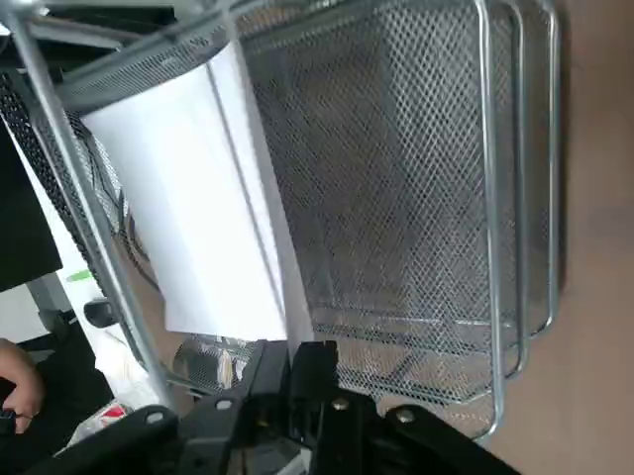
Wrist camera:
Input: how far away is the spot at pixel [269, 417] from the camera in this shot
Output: roughly 11.8 cm
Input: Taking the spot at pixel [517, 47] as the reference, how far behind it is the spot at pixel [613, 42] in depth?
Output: roughly 5.5 cm
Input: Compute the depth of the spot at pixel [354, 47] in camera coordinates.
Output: roughly 19.8 cm
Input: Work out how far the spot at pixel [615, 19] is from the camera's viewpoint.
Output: roughly 25.3 cm
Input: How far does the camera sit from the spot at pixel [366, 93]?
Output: roughly 20.8 cm
